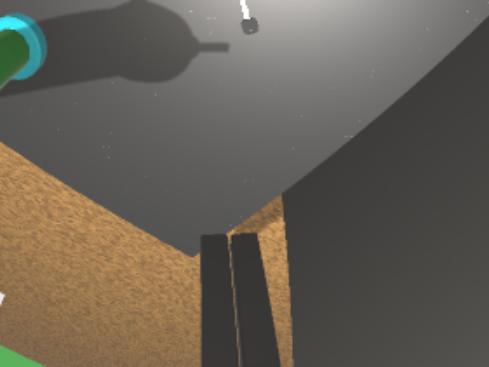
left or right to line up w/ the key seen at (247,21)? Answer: Right
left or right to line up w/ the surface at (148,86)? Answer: Left
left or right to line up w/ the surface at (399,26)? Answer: Right
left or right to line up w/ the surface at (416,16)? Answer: Right
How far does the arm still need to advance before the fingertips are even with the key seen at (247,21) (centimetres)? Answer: 29.3 cm
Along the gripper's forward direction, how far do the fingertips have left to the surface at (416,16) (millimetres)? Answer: 271 mm
